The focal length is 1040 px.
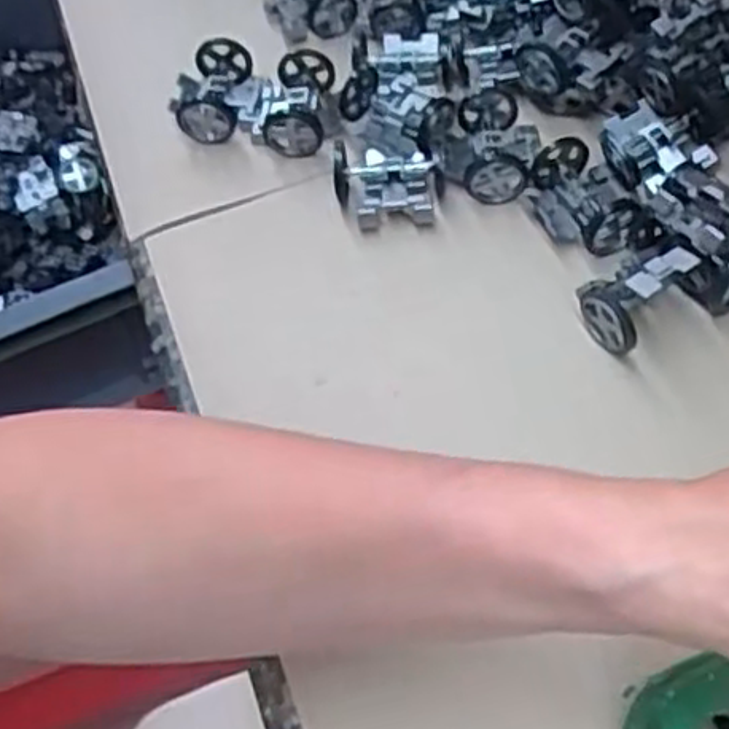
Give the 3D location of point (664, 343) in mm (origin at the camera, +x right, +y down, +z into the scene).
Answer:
(117, -9, 402)

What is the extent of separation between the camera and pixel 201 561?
28.9 centimetres

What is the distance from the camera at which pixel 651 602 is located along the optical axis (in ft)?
0.803

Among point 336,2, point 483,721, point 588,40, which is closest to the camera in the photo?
point 483,721

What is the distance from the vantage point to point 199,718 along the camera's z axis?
49.2cm

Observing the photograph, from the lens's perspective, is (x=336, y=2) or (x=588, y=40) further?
(x=336, y=2)

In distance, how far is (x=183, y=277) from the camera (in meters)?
0.463

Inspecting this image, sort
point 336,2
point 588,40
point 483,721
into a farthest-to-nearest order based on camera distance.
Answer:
point 336,2 → point 588,40 → point 483,721

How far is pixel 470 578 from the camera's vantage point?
26.9cm

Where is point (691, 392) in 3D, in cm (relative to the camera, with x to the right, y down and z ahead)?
(12.5, 1.0, 39.6)

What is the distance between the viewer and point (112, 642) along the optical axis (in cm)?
31.8

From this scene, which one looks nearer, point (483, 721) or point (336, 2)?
point (483, 721)

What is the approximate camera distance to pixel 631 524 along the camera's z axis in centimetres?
24.7

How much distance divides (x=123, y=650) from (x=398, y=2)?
1.100 feet

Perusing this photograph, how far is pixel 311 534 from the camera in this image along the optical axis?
0.283 metres

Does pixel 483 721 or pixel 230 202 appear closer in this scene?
pixel 483 721

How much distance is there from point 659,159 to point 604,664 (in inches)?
8.39

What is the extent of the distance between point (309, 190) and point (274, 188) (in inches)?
0.74

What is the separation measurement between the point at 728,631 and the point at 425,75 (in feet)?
1.059

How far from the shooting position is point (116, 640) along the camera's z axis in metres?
0.317

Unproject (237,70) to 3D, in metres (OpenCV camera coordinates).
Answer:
(-0.062, -0.145, 0.503)

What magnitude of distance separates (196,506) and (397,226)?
0.635ft

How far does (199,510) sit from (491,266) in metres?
0.193
